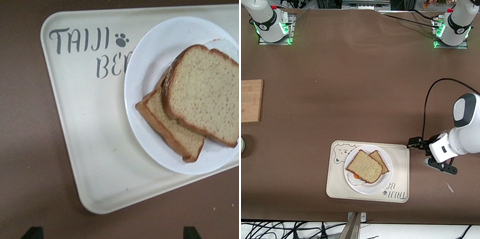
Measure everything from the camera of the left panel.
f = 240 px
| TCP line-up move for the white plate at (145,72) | 1 inch right / 6 inches up |
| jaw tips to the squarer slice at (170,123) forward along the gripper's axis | 6 inches |
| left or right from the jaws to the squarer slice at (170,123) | right |
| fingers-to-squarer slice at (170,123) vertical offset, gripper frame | 3 inches up |
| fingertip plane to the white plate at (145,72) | 7 inches |
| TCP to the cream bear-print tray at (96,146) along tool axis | 6 inches |
